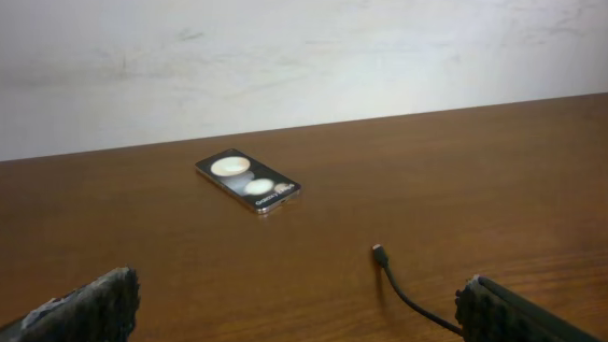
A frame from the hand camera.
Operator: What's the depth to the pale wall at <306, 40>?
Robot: Roughly 56.3 centimetres from the viewpoint.
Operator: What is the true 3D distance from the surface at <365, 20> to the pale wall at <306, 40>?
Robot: Roughly 10.1 centimetres.
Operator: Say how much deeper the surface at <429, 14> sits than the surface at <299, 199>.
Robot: The surface at <429, 14> sits 13.8 centimetres further back.
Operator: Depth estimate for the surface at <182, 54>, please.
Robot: 54.3 centimetres.
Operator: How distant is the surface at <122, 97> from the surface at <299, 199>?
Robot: 34.6 centimetres
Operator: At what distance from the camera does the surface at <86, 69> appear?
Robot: Close to 53.0 centimetres.
